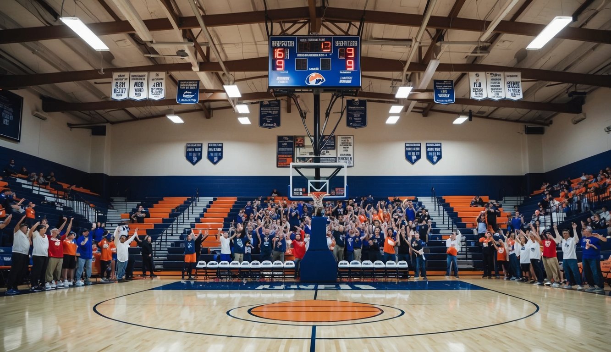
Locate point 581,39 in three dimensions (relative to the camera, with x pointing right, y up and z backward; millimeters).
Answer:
(8872, 4392, -14266)

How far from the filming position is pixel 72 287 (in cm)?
1297

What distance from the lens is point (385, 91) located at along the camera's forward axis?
2402cm

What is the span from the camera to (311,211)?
21.6 meters

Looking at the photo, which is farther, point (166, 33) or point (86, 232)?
point (166, 33)

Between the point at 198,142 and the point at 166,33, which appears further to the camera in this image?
the point at 198,142

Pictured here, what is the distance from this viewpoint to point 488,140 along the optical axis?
2606cm

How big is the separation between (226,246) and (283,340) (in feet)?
35.1

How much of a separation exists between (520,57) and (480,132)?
334 inches

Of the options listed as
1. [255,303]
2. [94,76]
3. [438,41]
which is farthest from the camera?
[94,76]

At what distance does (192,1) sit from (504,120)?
2037cm

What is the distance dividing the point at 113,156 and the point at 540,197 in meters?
24.0

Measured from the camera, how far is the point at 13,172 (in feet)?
62.1

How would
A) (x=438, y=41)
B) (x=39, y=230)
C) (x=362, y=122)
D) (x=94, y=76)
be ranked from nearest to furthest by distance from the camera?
(x=39, y=230), (x=438, y=41), (x=94, y=76), (x=362, y=122)

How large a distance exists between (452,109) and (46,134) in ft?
71.4

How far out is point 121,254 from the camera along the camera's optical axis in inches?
600

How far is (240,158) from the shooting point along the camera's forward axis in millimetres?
26188

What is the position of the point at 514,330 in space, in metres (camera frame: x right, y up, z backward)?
(3.04, -2.25, -6.47)

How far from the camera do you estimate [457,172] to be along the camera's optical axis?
85.0 ft

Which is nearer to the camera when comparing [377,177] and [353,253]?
[353,253]

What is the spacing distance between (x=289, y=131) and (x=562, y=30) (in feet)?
49.9

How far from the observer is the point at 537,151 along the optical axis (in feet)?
84.2

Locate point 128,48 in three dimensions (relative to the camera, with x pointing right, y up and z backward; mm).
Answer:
(-6786, 4879, -17047)
